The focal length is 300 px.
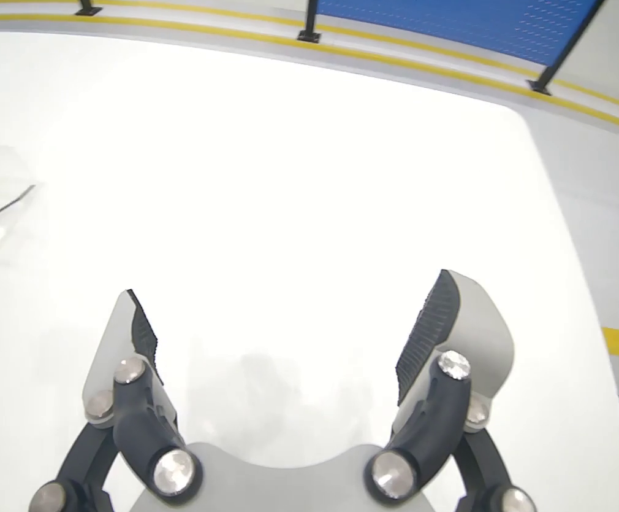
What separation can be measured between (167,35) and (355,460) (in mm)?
2193

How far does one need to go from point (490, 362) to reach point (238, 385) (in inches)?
6.28

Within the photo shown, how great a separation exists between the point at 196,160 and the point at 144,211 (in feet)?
0.25

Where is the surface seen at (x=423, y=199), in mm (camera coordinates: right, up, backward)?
(116, 55, -309)

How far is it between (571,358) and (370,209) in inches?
8.15

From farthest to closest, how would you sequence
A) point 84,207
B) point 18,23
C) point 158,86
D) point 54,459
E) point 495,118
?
point 18,23 > point 495,118 > point 158,86 > point 84,207 > point 54,459

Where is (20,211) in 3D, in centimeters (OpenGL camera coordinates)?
(-25.5, 3.8, -23.9)

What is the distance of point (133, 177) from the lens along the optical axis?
0.28 m

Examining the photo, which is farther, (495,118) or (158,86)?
(495,118)

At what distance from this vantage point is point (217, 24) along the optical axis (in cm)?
172.0

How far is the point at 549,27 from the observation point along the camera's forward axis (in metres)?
1.61

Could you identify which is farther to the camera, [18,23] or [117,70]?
[18,23]

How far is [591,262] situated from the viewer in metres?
1.20

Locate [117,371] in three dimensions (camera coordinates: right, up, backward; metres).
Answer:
(-0.052, -0.032, -0.077)

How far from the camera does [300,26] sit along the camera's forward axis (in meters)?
1.85

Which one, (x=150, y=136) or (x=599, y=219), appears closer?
(x=150, y=136)

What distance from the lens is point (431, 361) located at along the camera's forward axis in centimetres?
8.0

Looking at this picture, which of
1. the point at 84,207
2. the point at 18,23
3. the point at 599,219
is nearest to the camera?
the point at 84,207

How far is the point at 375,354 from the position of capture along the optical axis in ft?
0.71

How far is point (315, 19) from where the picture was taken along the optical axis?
1.78 metres

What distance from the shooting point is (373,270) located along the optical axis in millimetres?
255

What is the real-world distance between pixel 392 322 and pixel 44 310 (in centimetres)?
25.8

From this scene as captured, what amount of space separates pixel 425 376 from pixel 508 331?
28 millimetres
